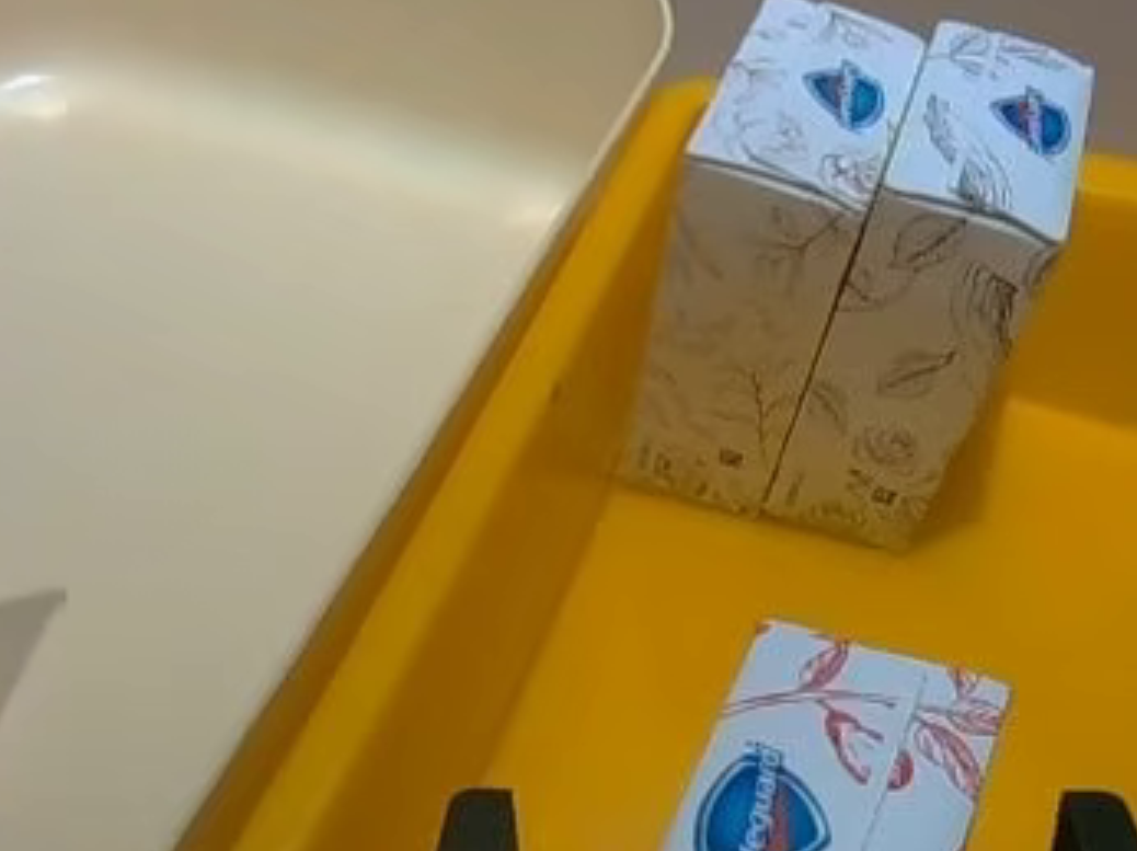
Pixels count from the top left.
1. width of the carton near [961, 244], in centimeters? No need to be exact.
3
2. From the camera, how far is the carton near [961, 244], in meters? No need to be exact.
0.23
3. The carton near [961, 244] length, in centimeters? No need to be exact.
11
